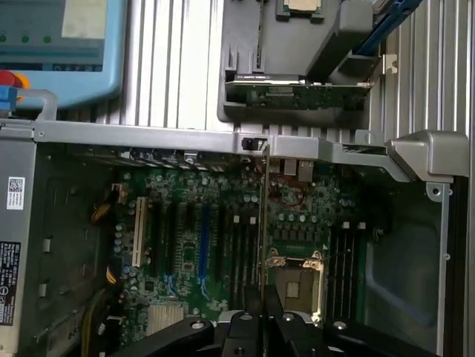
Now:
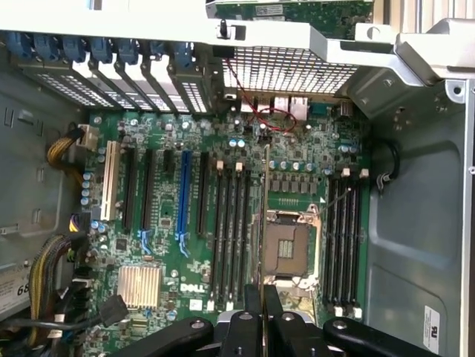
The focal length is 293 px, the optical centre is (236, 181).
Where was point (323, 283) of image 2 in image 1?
[326, 320]
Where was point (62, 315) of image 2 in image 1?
[104, 352]
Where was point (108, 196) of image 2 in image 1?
[138, 246]
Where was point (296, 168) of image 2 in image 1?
[302, 220]
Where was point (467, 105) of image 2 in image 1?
[443, 204]
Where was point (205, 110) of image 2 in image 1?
[223, 170]
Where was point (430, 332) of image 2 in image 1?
out of view
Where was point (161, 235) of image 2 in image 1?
[184, 278]
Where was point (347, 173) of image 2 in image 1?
[347, 226]
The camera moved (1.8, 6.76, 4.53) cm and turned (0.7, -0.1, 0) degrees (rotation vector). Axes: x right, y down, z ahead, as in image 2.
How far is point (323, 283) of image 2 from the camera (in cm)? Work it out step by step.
Match in image 1: (326, 320)
Lens distortion: small
Corrected for the turn = (326, 320) rotated by (-0.7, 0.1, 0) degrees = (327, 324)
Shift in y = 324 − 283 = 41 px
Pixels from centre = 324 − 181 = 143 px
Depth = (focal length × move down − pixels from centre × move ahead) ÷ shift = (293 × 6.76 − 143 × 4.53) ÷ 41 = (1980.68 − 647.79) ÷ 41 = 1332.89 ÷ 41 = 32.5 cm
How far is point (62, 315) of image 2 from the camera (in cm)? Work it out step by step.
Match in image 1: (104, 352)
Lens distortion: small
Corrected for the turn = (104, 352) rotated by (-0.7, 0.1, 0) degrees = (104, 357)
Shift in x = 104 − 62 = 42 px
Pixels from centre = 104 − 236 = -132 px
Depth = (focal length × move right − pixels from centre × move ahead) ÷ shift = (293 × 1.8 − (-132) × 4.53) ÷ 42 = (527.4 − (-597.96)) ÷ 42 = 1125.36 ÷ 42 = 26.8 cm
